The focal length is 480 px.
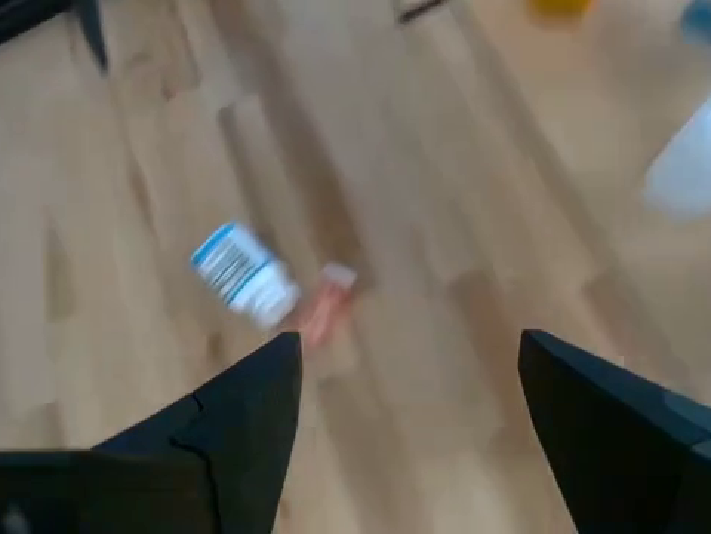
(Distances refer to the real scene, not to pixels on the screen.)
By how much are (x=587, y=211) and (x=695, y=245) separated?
0.163 ft

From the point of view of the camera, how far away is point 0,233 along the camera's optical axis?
500 mm

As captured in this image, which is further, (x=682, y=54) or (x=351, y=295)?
(x=351, y=295)

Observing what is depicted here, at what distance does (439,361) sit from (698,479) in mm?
322

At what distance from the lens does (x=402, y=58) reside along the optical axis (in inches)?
17.93

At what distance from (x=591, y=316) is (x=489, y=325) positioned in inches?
3.02

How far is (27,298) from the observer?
18.47 inches

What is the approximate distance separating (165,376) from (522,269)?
0.313 metres

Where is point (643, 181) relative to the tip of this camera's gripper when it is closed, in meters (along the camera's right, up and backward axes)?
(0.126, 0.060, -0.119)

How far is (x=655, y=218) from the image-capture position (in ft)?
0.729

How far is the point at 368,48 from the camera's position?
46.6cm

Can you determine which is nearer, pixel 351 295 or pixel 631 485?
pixel 631 485

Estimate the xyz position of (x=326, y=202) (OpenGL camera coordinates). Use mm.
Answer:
(-25, 57, -431)

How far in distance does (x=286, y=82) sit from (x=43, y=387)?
1.188ft

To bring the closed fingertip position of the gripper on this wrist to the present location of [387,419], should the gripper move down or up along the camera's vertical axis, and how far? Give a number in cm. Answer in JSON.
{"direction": "down", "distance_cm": 9.8}

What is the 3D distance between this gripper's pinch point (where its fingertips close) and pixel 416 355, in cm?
27.6

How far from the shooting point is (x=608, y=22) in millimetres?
254

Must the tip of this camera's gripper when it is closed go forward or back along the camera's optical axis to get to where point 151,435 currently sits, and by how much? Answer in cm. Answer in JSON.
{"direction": "back", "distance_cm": 4.6}

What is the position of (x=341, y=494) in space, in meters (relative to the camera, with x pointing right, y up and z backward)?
(-0.010, -0.171, -0.361)

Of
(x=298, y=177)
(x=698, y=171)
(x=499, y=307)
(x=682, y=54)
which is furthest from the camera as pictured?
(x=298, y=177)

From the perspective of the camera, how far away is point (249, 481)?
7.2cm

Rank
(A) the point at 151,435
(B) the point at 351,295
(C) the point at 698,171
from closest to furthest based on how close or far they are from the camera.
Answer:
(A) the point at 151,435 → (C) the point at 698,171 → (B) the point at 351,295

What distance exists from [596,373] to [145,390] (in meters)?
0.412

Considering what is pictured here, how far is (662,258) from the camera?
21.7 cm

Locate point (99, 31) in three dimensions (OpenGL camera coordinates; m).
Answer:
(-0.287, 0.264, -0.547)

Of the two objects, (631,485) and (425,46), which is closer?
(631,485)

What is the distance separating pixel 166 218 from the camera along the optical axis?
1.513ft
